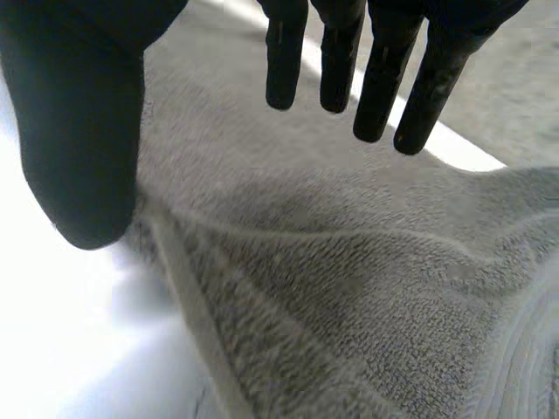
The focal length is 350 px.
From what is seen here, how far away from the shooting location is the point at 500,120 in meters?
0.542

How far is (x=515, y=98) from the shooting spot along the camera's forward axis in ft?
1.714

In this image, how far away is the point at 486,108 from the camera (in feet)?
1.808

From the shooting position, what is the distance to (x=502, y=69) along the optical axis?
0.526 meters

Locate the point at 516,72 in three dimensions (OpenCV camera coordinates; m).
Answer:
(0.363, -0.202, 0.515)

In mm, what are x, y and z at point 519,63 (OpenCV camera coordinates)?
(363, -215, 510)

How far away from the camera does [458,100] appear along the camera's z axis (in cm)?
57.7

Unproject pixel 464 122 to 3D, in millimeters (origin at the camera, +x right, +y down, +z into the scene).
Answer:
(318, -142, 578)

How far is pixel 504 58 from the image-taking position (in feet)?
1.710

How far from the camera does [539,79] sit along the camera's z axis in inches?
19.66

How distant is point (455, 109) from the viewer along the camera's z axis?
0.582 meters

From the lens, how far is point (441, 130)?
0.569 meters
